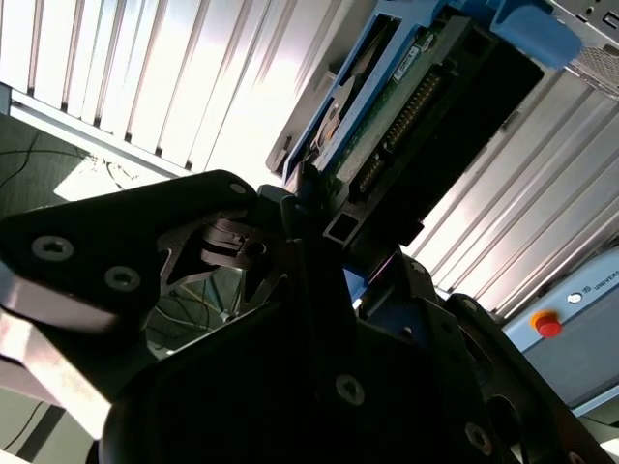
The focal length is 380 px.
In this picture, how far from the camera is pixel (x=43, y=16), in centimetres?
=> 41 cm.
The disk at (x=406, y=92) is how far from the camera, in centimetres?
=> 11 cm.
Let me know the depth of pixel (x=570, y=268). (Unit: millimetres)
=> 517 mm.
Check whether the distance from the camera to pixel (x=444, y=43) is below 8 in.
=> Yes.
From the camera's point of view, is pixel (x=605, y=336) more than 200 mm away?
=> Yes.
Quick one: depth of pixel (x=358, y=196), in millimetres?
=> 113 mm.
